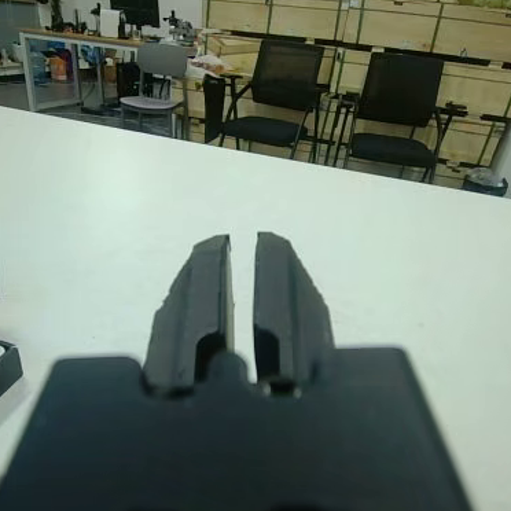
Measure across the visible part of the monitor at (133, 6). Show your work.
Real size ≈ 42.0 cm
Opposite edges: (111, 6), (157, 6)
Size in the image = 157 - 111 = 46 px
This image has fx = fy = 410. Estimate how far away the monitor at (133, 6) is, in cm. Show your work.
Depth = focal length * real size / size in the image = 410 * 42.0 / 46 = 374.3 cm
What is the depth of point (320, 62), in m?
2.44
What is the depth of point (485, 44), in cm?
222.5
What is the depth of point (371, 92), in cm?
234.1
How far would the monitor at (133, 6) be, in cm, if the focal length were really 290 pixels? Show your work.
Depth = focal length * real size / size in the image = 290 * 42.0 / 46 = 264.8 cm
